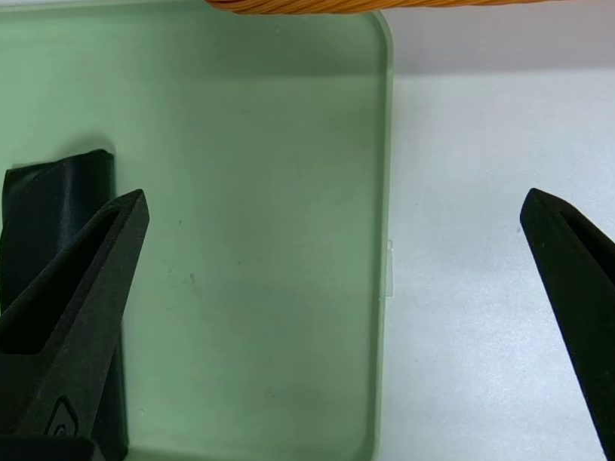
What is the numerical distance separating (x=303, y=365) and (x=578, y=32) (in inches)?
8.66

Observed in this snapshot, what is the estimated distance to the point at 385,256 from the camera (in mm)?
262

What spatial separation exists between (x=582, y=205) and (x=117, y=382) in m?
0.269

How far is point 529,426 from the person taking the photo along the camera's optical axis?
260 mm

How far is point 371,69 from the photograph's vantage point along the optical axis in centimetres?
25.4

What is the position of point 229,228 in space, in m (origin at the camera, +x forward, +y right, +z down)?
(0.274, -0.044, -0.001)

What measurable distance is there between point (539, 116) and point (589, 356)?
18.5 cm

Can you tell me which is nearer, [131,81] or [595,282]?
[595,282]

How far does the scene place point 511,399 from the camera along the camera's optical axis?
0.260 meters

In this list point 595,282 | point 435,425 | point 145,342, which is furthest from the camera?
point 145,342

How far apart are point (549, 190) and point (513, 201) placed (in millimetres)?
18

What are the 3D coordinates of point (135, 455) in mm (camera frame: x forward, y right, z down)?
(294, -105, 137)

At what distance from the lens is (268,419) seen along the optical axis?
0.920 feet

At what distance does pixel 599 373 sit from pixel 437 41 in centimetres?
20.2

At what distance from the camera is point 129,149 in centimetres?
27.8

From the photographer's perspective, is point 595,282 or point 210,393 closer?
point 595,282

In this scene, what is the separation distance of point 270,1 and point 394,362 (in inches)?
7.48

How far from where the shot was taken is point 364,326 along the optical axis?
0.267 m

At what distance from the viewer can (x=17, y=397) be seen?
64mm

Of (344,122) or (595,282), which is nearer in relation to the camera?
(595,282)

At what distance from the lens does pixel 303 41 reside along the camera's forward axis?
257mm

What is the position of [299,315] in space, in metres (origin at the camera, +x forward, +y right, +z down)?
(0.272, -0.004, 0.047)

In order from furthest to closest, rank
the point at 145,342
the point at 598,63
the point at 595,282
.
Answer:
the point at 145,342
the point at 598,63
the point at 595,282
